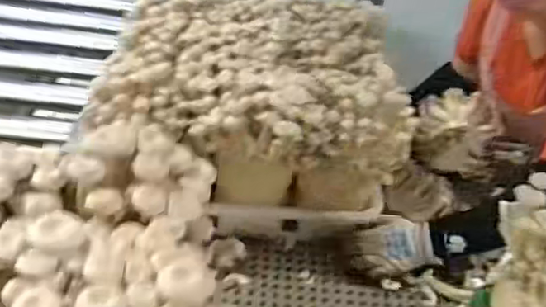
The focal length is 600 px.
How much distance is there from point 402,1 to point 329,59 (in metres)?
0.948

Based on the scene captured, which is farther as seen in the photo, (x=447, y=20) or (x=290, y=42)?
(x=447, y=20)

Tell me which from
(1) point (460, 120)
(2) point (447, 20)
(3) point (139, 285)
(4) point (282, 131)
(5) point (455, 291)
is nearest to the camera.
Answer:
(3) point (139, 285)

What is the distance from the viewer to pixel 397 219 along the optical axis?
0.999 metres

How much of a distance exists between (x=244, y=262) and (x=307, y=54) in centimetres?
37.9

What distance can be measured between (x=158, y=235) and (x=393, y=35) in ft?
5.124

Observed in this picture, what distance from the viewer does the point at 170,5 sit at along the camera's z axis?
1.104 meters

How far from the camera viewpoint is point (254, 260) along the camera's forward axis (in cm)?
101.1

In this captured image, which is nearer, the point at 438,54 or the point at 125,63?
the point at 125,63

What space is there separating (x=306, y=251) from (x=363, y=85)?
0.316 meters

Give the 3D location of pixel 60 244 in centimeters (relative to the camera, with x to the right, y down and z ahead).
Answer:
(-15.6, 6.7, 43.8)

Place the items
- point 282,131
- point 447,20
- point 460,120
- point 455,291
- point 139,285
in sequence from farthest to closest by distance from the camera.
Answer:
point 447,20
point 460,120
point 455,291
point 282,131
point 139,285

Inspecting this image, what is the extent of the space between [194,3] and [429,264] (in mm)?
658

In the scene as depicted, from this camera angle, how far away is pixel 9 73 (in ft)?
5.469

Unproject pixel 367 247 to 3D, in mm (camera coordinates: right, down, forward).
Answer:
(160, 158, 1002)

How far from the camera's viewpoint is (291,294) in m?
0.973

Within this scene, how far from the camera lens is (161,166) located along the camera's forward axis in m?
0.532

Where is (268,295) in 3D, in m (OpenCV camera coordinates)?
(-0.008, 0.230, 0.961)

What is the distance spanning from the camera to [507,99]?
1.200 m

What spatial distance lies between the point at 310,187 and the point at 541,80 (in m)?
0.500

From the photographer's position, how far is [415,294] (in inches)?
38.67

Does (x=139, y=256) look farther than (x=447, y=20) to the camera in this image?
No

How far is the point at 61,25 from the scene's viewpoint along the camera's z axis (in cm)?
174.4
